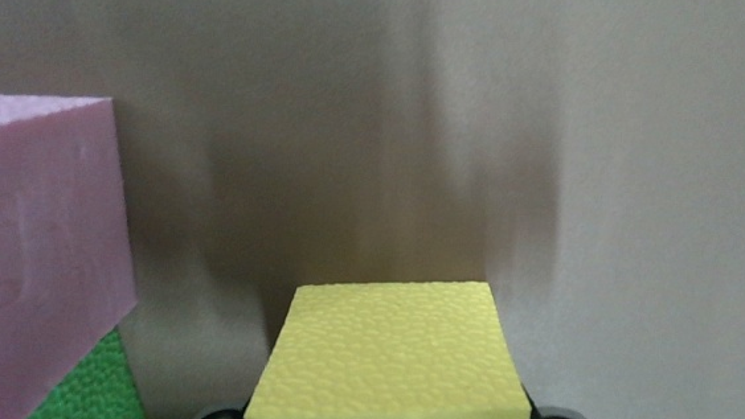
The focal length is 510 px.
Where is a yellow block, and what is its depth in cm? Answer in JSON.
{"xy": [389, 406], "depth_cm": 10.9}
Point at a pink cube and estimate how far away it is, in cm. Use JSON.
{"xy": [66, 261], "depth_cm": 12.1}
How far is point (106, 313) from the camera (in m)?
0.139
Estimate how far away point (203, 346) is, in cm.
16.2
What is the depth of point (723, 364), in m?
0.178
